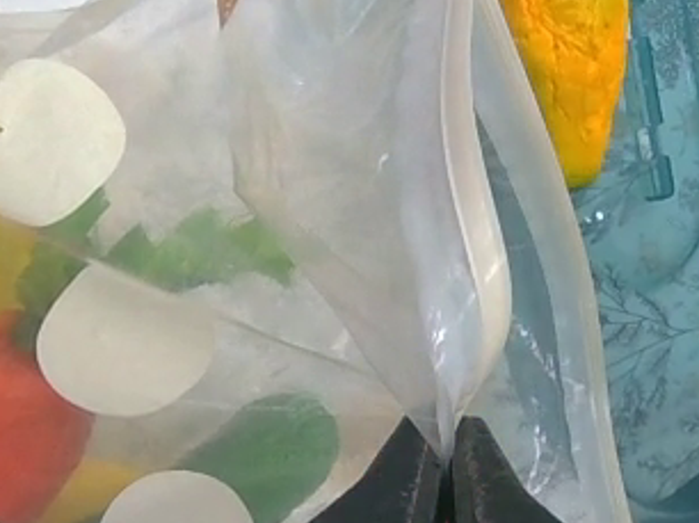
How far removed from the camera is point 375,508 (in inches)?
3.83

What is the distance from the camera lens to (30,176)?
257mm

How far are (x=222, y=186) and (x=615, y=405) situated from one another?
8.58 inches

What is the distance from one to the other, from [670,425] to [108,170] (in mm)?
284

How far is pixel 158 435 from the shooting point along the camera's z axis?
254 millimetres

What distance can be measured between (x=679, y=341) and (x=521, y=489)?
33.9 cm

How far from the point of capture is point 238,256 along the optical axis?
0.890 ft

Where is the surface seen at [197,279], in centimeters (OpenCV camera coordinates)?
(-4.3, 0.6, 26.8)

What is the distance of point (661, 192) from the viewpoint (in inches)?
15.77

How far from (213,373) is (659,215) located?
0.780 ft

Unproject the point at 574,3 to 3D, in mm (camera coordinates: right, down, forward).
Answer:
(77, -88, 304)

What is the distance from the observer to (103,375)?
9.91 inches

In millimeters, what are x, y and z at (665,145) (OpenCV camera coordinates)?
(146, -54, 402)

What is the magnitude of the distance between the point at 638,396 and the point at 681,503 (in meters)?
0.058

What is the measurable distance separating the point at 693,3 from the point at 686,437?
0.679 feet

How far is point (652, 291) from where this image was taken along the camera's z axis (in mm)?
404

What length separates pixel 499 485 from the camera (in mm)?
104

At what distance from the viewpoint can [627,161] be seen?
0.395 meters
